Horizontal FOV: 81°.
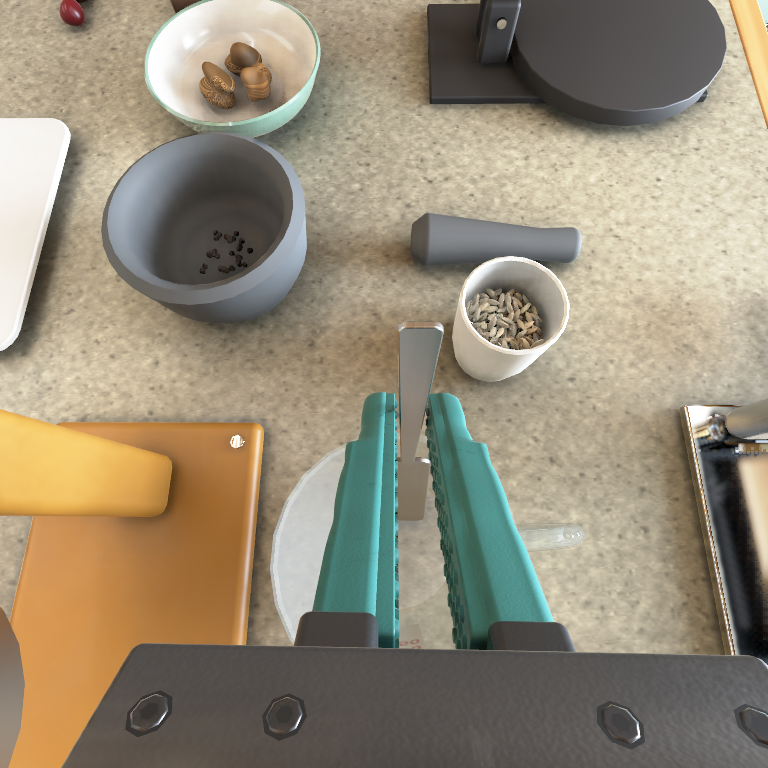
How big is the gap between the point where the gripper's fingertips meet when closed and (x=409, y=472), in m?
0.053

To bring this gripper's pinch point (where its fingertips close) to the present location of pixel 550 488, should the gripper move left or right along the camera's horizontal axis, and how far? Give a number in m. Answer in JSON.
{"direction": "right", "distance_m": 0.106}

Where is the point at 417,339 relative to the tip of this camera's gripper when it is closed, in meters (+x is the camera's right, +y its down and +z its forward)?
(-0.002, -0.022, -0.053)

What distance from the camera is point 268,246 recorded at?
1.137 feet

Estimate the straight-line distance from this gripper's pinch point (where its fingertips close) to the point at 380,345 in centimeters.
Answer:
18.3

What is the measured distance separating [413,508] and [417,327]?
0.607 ft

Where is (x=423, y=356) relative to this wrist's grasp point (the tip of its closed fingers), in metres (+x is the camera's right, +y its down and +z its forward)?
(0.001, -0.018, -0.046)

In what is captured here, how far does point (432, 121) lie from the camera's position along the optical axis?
40.7 cm

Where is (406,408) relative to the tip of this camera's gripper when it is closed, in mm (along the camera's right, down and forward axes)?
(-3, -3, -17)

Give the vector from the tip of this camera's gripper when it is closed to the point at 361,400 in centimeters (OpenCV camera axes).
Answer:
(-2.7, 0.1, 16.5)

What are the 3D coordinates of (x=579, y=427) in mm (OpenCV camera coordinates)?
(142, 31, 324)

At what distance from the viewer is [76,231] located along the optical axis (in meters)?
0.379

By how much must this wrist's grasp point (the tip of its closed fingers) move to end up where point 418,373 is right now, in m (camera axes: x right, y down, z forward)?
(0.000, -0.014, -0.037)

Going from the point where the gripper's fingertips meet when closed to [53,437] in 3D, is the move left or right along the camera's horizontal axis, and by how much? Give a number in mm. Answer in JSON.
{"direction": "left", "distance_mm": 153}

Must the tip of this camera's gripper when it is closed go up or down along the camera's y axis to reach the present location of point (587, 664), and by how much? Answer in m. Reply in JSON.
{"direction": "down", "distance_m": 0.024}

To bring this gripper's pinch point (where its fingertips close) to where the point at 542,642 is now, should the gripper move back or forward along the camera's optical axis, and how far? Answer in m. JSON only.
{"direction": "back", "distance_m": 0.100}

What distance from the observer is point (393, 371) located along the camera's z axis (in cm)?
33.9

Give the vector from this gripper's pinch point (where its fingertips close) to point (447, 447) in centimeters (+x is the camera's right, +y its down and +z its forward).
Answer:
(0.8, 0.7, -4.1)
